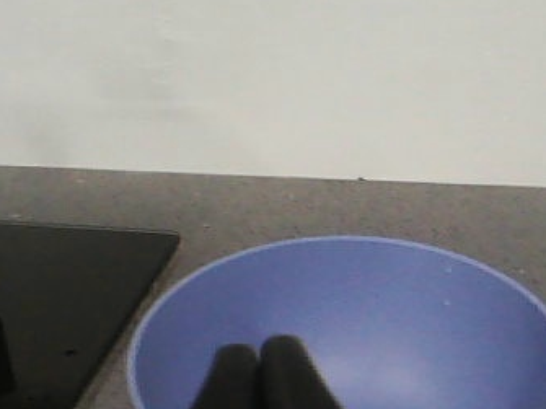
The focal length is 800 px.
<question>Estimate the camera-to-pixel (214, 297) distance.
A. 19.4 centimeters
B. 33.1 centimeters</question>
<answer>B.</answer>
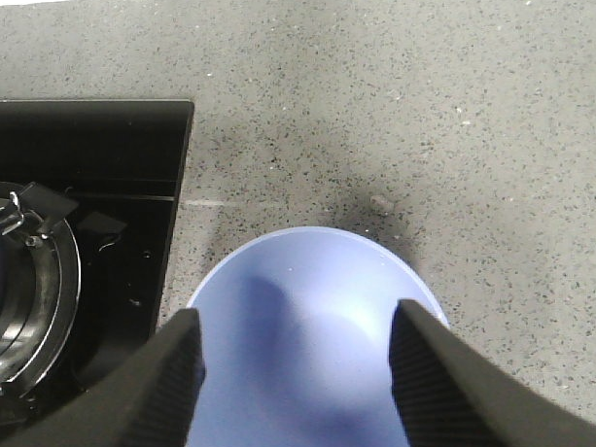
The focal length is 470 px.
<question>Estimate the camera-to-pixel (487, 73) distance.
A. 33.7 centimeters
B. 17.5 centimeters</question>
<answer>A.</answer>
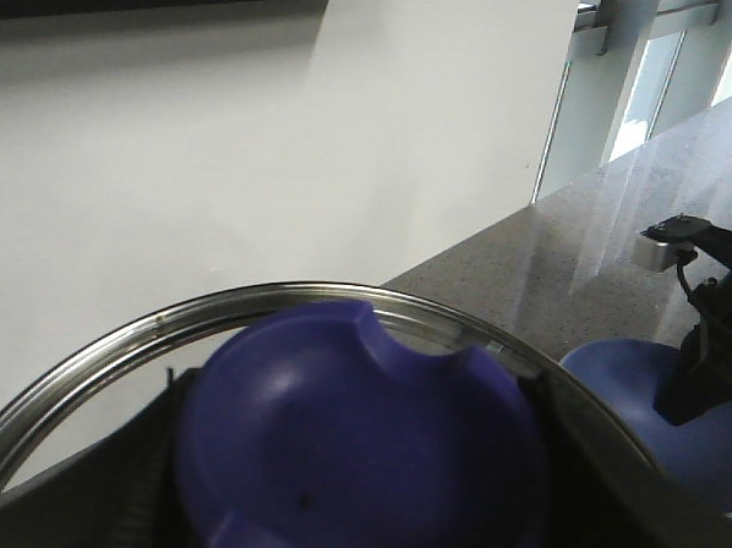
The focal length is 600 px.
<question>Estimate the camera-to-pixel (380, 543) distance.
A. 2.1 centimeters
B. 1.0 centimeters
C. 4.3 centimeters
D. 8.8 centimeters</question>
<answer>D.</answer>
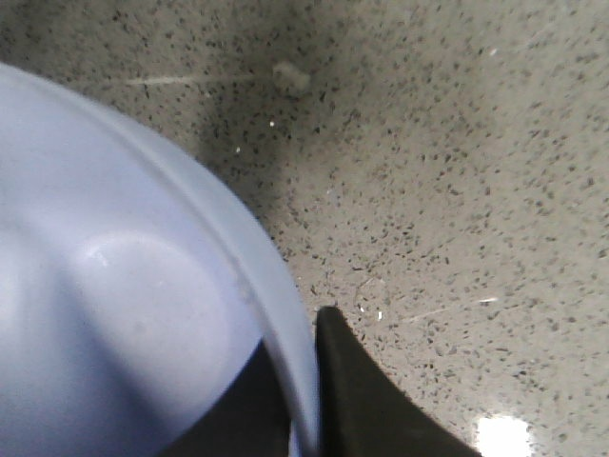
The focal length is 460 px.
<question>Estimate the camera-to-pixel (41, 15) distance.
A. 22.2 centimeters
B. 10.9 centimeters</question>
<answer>A.</answer>
